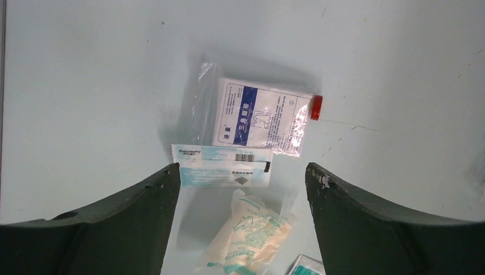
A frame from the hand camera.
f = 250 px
With the camera looking straight north, which compass direction, east or west, leads from the red cap at [318, 98] toward the barcode packet at [216, 166]?
=> west
Sweeping your eyes across this photo in one direction, from which side, left or right, should you start so that the barcode packet at [216, 166] is seen before the red cap at [318, 98]?
=> left
Suppose the gripper picks items starting from the bottom of the frame and working up. Which of the barcode packet at [216, 166] or the red cap at [318, 98] does it pick second?
=> the red cap
